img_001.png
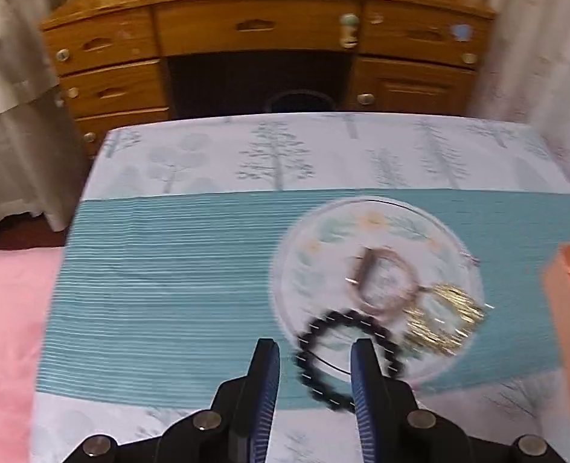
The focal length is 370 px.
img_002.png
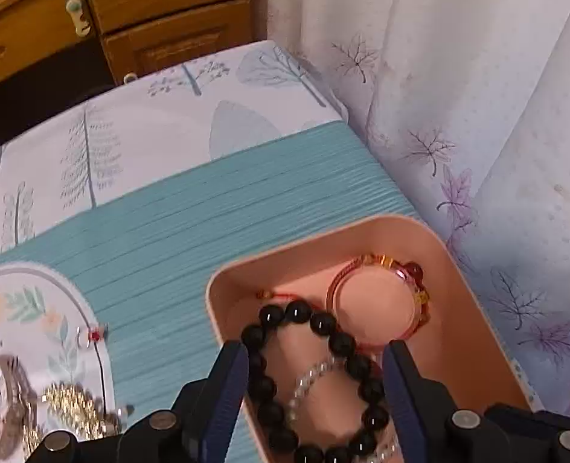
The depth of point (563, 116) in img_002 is 20.0 cm.
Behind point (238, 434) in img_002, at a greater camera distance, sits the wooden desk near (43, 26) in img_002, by 36.7 cm.
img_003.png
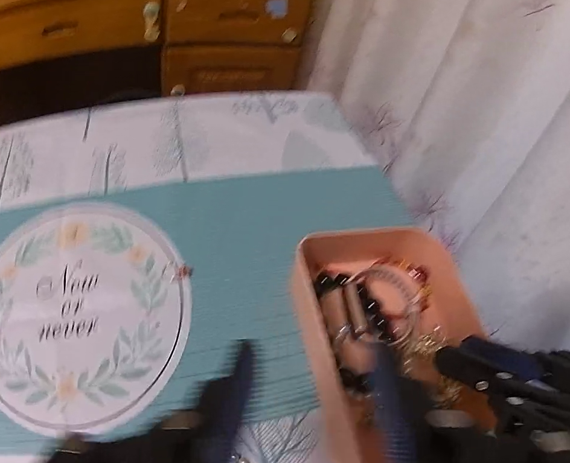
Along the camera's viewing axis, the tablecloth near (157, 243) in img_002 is 25.0 cm out.
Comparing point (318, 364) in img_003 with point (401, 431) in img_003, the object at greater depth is point (318, 364) in img_003.
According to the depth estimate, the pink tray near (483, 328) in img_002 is 17.0 cm from the camera.
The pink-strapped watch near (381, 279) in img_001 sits 33.9 cm from the camera.
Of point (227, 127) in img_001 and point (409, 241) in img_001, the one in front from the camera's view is point (409, 241) in img_001.
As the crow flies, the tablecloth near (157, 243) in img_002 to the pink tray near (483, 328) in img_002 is 21.4 cm.
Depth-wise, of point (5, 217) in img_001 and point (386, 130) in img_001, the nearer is point (386, 130) in img_001.
